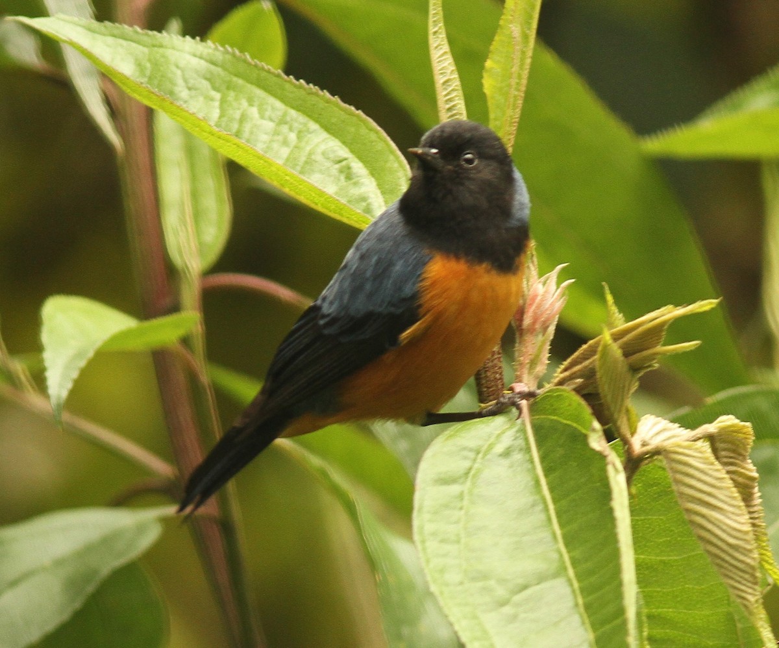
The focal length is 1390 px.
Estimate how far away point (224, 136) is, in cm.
31.3
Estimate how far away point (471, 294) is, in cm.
40.6
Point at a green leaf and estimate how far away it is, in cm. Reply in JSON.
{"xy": [250, 114], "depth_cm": 32.6}
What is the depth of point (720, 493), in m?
0.27
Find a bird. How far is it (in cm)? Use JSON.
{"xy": [396, 307], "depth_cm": 41.2}
